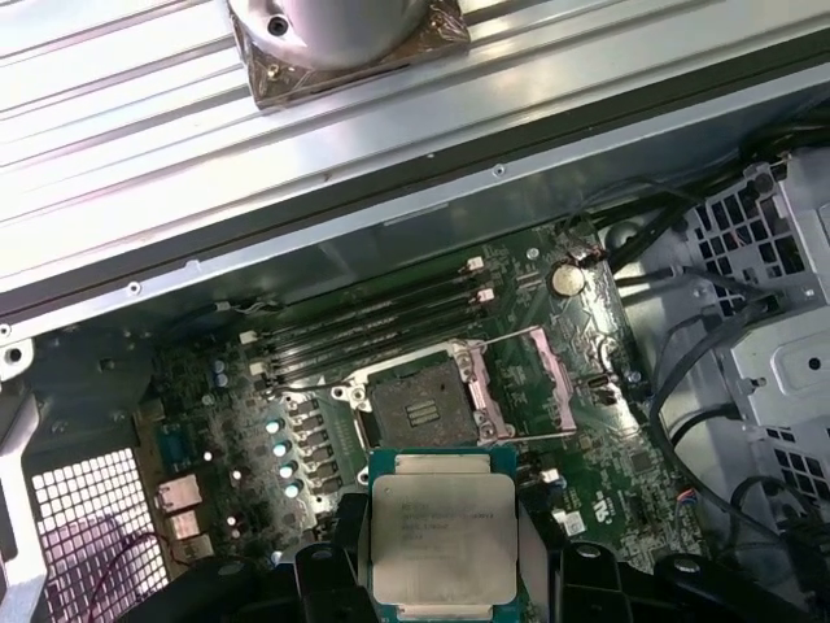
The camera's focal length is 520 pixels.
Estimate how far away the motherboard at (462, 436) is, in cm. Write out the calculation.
Physical size ≈ 30.2 cm
Opposite edges: (167, 524), (647, 382)
Size in pixels = sqrt((647 - 167)^2 + (524 - 382)^2) = 501 px
Depth = focal length * physical size / size in pixels = 520 * 30.2 / 501 = 31.3 cm
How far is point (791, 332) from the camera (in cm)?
24.4
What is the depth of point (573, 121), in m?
0.185
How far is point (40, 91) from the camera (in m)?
0.372
